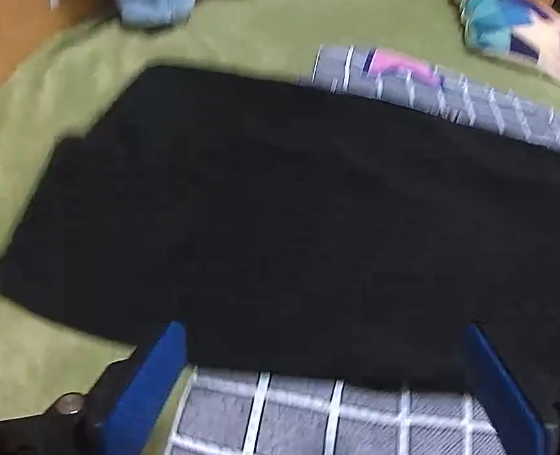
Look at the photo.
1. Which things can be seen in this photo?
There is a black cloth, a grey and white checked cloth, a green cover, a colourful patterned item, a light blue item and two gripper fingers.
2. In terms of distance to the camera, which is greater: pixel x=244, y=189 or pixel x=300, y=73? Tell me briefly.
Pixel x=300, y=73 is further away.
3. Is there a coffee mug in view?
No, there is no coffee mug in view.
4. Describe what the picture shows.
A gripper with blue on its fingers is over a black piece of fabric, which lies on a grey and white checked cloth on top of a green cover.
5. Does the patterned cushion at x=532, y=33 or pixel x=544, y=237 sit farther from the camera? Tell me briefly.
The patterned cushion at x=532, y=33 is the more distant one.
6. I need the actual distance from pixel x=124, y=200 to the patterned cushion at x=532, y=33, not the on-screen one. (in cm) Tell me briefly.
About 76.4 centimeters.
